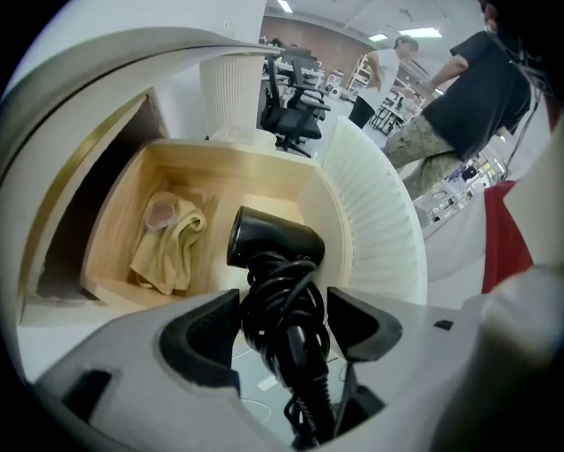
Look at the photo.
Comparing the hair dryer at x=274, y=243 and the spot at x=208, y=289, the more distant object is the spot at x=208, y=289.
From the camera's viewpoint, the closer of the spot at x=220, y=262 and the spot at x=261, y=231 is the spot at x=261, y=231.
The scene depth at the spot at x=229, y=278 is 0.206 m.
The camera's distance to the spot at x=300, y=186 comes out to 0.242 m.
